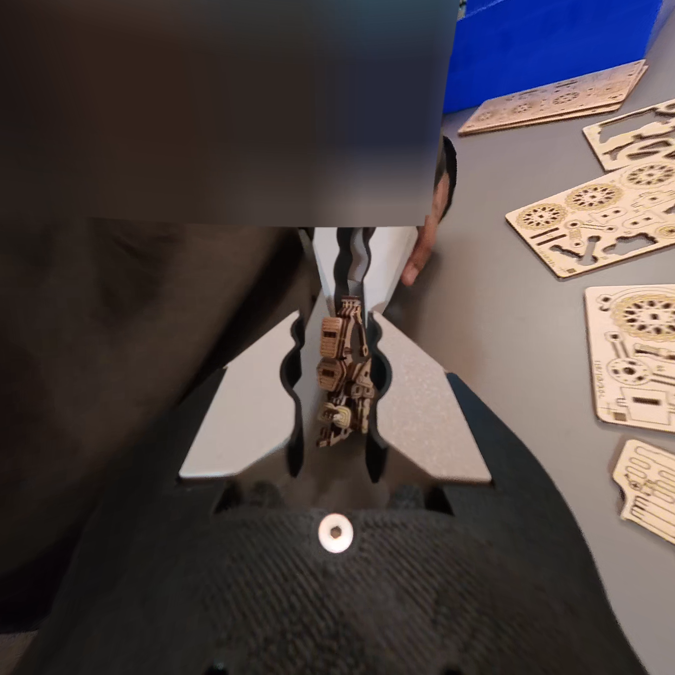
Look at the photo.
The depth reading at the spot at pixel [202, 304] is 22.3 centimeters.
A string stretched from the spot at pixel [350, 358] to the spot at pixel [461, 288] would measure 12.1 centimeters.
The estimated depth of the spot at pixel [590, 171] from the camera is 24.5 centimeters.
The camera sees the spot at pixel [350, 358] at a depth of 16.4 centimeters.
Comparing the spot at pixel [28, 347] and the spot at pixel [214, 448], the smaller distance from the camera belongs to the spot at pixel [214, 448].
